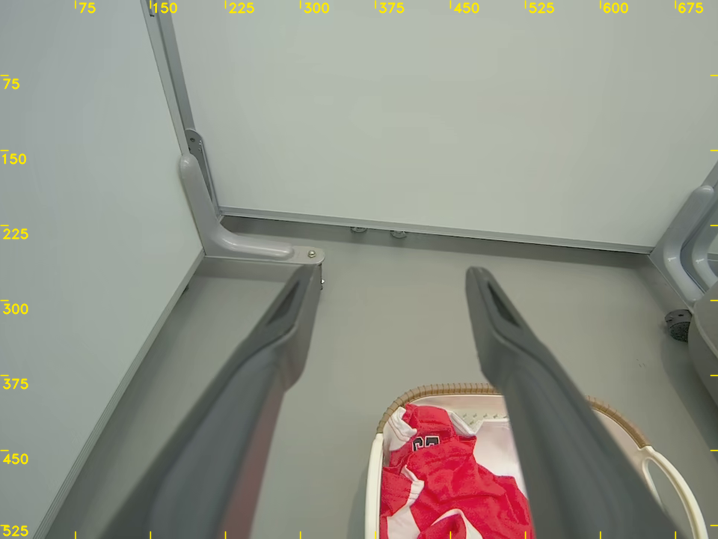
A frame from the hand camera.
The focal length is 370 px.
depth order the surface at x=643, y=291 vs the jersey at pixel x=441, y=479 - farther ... The surface at x=643, y=291
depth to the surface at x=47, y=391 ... 35.5 centimetres
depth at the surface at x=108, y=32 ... 37.2 centimetres
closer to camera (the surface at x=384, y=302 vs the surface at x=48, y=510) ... The surface at x=48, y=510
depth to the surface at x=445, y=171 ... 65.8 centimetres
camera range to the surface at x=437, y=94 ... 56.9 centimetres
